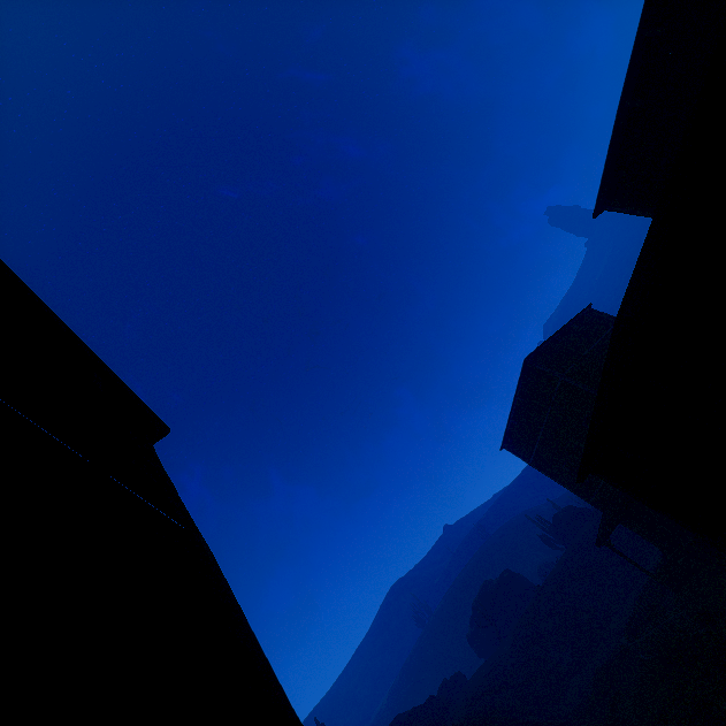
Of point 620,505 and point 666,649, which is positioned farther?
point 620,505

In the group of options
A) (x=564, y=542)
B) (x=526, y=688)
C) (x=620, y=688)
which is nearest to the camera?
(x=620, y=688)

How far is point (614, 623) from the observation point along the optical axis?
2905 centimetres

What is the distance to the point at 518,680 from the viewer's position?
31.4 meters

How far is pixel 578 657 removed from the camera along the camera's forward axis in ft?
96.3

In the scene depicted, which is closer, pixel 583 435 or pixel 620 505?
pixel 620 505

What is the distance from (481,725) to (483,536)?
199ft

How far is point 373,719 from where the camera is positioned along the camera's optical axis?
245 feet

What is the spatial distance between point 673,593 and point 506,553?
51252 millimetres

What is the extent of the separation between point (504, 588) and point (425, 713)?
16.9 metres

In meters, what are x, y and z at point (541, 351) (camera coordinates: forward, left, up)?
(21.96, -10.59, 0.66)

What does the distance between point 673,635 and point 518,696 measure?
21194 millimetres

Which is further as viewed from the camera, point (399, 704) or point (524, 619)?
point (399, 704)

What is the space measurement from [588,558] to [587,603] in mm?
5089

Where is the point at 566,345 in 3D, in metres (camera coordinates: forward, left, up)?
(22.42, -12.34, 1.02)

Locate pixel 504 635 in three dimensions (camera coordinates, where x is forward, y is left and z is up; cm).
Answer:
(4290, -1648, -3192)

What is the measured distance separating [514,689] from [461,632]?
36.5 metres

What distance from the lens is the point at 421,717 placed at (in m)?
34.1

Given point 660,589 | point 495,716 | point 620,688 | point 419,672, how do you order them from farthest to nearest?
1. point 419,672
2. point 495,716
3. point 660,589
4. point 620,688

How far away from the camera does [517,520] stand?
239 ft

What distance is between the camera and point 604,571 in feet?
111

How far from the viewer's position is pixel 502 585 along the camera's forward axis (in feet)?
151

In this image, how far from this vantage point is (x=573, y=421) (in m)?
21.1
